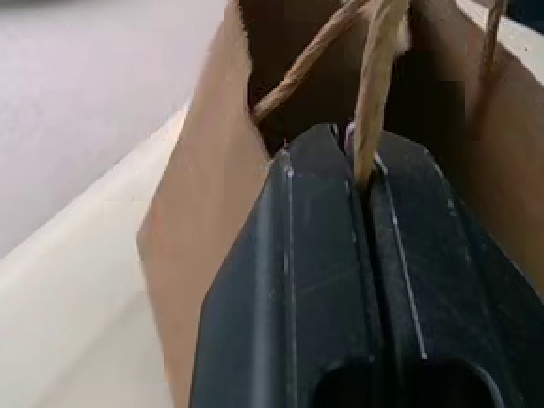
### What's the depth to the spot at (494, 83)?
0.188 m

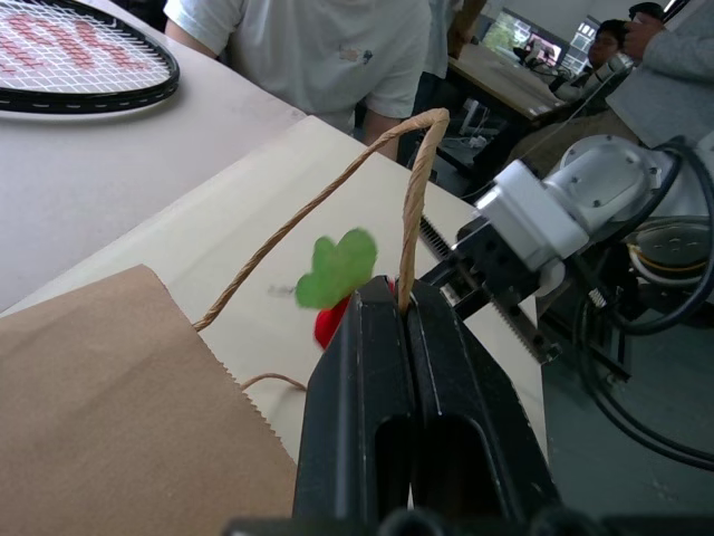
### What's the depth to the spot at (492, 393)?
0.064 m

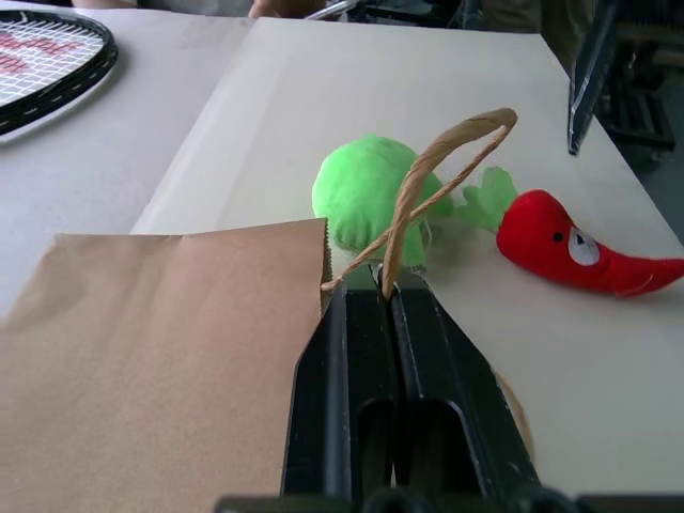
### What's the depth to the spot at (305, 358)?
0.068 m

